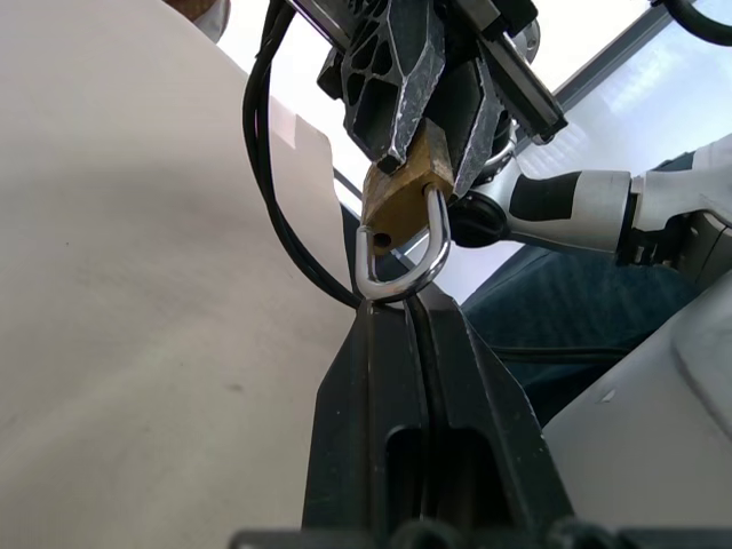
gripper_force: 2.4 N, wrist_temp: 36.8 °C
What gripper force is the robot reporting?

2.4 N

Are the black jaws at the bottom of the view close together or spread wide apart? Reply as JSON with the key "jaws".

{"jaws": "close together"}

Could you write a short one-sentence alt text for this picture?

Two robot grippers meet at a brass padlock with a shiny metal shackle, above a pale surface.

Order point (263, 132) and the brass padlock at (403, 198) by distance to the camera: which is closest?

Should be the brass padlock at (403, 198).

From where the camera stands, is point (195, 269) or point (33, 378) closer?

It's point (33, 378).

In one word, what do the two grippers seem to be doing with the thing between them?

Handover

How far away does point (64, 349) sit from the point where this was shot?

About 18.7cm.

